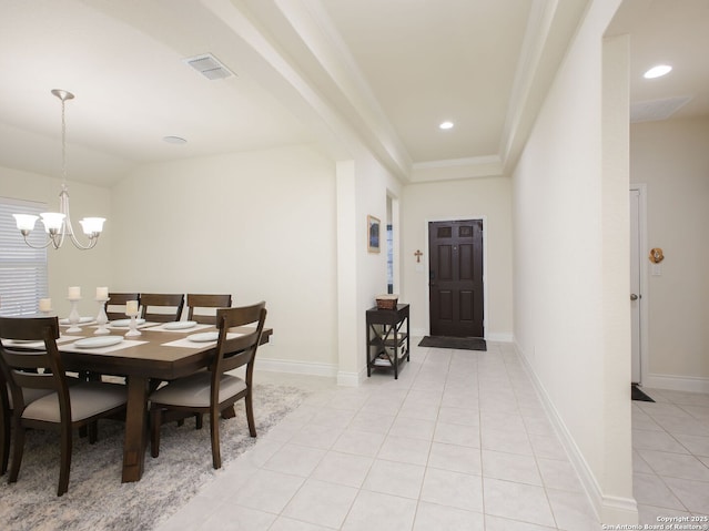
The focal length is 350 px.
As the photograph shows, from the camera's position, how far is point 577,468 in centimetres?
197

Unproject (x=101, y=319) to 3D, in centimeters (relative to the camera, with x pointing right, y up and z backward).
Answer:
(-199, -43, -273)

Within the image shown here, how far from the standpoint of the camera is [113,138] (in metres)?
3.77

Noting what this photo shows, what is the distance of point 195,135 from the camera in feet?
12.2

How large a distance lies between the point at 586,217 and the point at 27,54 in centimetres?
357

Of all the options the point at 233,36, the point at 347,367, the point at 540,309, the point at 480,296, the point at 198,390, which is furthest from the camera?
the point at 480,296

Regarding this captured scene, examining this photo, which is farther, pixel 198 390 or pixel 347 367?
pixel 347 367

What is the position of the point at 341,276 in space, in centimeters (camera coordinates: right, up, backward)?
(-14, -11, -356)

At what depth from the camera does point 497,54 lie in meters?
2.60

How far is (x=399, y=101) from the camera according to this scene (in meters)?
3.34

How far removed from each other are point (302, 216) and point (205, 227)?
1.34 metres

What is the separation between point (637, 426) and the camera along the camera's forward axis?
2529 millimetres

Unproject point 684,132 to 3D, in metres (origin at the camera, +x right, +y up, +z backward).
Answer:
(2.96, 1.20, -3.13)

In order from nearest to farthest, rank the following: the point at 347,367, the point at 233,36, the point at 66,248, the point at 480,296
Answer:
1. the point at 233,36
2. the point at 347,367
3. the point at 66,248
4. the point at 480,296

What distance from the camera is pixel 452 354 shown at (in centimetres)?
462

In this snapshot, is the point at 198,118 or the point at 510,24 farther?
the point at 198,118

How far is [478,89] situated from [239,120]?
7.40 ft

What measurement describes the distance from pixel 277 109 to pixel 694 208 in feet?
12.6

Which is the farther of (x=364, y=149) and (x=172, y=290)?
(x=172, y=290)

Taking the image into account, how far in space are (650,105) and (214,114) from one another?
3758 millimetres

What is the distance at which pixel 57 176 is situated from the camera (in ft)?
13.8

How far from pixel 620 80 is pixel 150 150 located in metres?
4.49

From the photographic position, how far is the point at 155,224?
15.1 feet
